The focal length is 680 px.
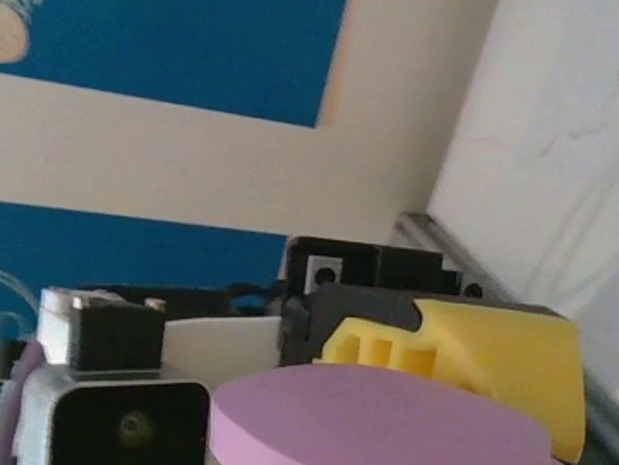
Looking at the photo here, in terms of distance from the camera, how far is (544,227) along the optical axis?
0.546 metres

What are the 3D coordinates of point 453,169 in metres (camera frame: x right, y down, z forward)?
(0.146, -0.063, 0.690)

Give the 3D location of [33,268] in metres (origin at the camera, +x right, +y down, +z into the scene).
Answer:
(-0.286, 0.038, 0.703)

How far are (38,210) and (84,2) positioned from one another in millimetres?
204

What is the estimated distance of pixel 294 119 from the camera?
70.8cm

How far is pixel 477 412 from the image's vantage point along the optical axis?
0.321ft

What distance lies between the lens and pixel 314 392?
105 mm

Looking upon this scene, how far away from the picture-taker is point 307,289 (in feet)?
0.620

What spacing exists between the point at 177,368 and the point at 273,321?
32 mm

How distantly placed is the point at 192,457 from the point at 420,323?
0.068m

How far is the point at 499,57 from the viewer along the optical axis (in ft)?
2.094

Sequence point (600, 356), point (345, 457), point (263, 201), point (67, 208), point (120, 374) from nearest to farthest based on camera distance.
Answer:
point (345, 457) < point (120, 374) < point (600, 356) < point (67, 208) < point (263, 201)

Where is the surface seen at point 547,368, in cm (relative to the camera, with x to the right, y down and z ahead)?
(4.4, 2.5, 12.0)

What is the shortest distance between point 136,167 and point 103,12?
14.6cm

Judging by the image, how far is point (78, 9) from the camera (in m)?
0.617

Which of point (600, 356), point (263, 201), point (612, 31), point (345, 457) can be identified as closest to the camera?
point (345, 457)

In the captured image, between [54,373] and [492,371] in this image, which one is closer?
[492,371]

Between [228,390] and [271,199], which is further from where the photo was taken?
[271,199]

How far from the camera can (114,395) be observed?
0.500ft

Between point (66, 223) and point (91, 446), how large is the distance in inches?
22.90

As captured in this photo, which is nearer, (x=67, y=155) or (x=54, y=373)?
(x=54, y=373)

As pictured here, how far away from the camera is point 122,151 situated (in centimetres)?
67.7

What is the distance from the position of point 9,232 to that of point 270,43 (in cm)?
31.9
